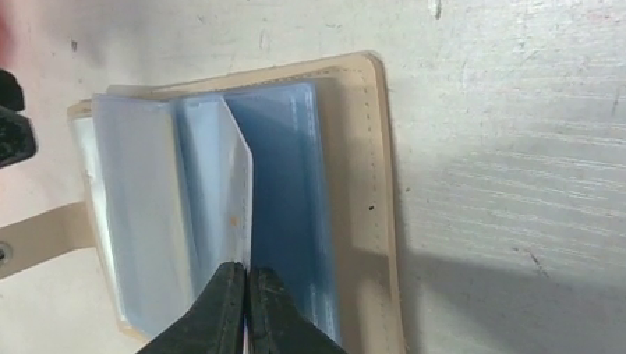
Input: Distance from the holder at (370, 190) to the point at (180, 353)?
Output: 7.9 cm.
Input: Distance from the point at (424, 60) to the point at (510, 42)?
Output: 2.0 cm.
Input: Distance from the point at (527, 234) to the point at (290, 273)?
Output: 6.1 cm.
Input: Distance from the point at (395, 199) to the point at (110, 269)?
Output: 15.9 cm.
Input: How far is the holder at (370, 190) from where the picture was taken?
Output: 15.3 cm.
